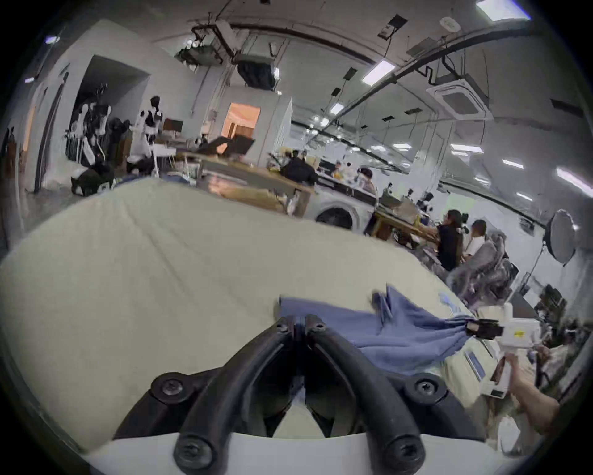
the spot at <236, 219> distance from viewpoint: 71 centimeters.
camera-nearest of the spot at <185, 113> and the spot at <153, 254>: The spot at <153, 254>.
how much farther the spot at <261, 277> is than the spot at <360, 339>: 15 centimeters.
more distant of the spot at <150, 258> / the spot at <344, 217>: The spot at <344, 217>.
